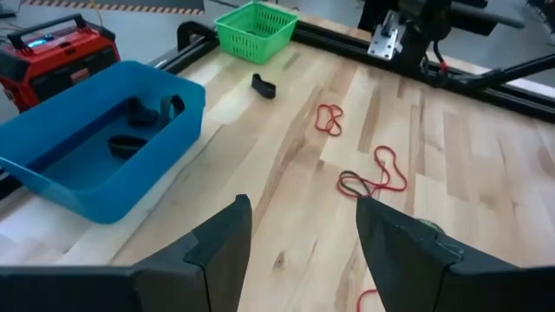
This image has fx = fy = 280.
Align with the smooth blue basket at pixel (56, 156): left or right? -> Left.
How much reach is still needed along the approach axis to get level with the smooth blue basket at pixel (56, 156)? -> About 19.5 cm.
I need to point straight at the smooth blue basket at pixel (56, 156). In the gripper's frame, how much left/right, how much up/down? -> Left by 26.0 cm and down by 4.8 cm.
